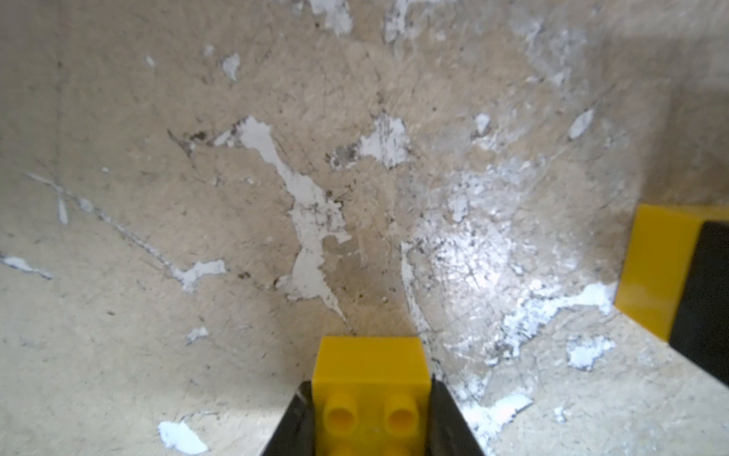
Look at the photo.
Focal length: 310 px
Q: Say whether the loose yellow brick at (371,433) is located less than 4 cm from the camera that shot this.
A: no
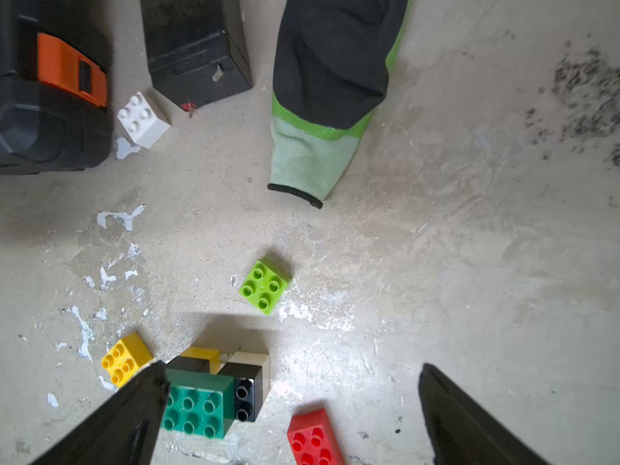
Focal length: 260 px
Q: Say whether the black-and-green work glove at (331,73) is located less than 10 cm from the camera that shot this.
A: no
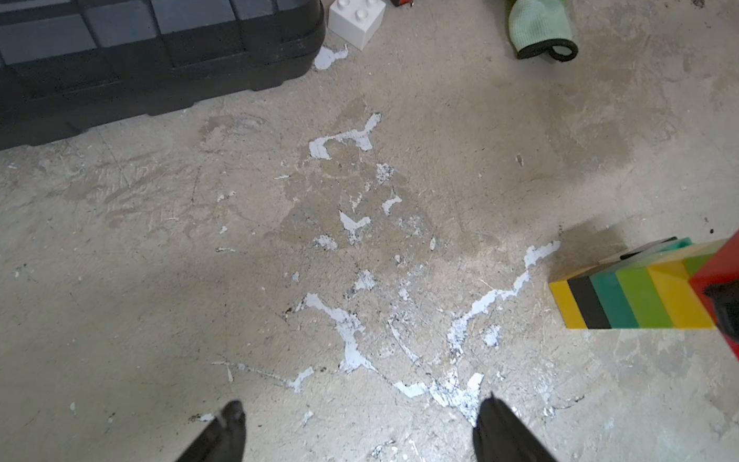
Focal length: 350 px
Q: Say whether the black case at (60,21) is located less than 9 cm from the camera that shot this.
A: no
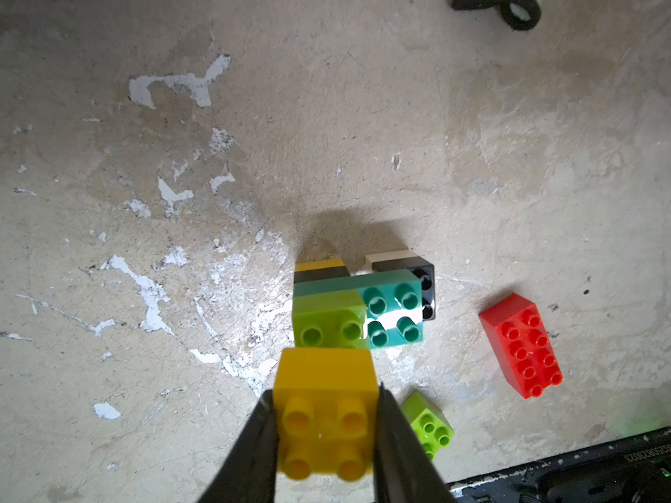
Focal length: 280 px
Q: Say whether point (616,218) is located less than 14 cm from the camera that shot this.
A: no
